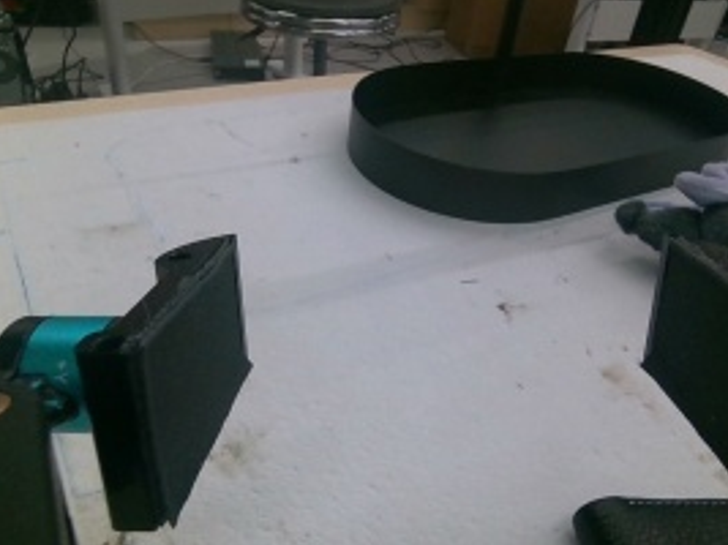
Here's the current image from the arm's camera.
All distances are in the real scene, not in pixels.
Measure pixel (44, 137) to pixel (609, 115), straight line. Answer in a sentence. That's roughly 15.4 inches.
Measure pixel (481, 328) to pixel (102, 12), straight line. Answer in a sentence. That's roughly 67.7 inches.
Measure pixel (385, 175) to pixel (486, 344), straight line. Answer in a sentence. That's roughly 4.7 inches.
